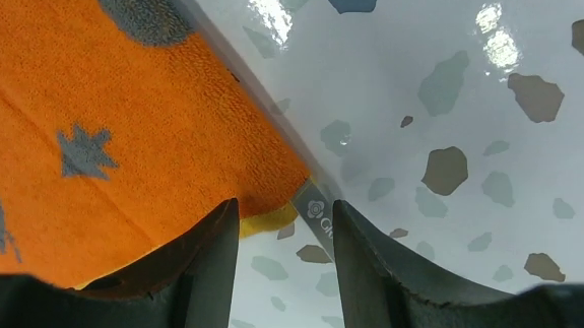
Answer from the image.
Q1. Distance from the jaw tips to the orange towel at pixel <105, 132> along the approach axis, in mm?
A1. 30

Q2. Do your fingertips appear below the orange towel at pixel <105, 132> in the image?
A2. yes

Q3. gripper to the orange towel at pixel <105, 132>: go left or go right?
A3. left

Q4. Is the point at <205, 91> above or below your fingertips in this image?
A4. above

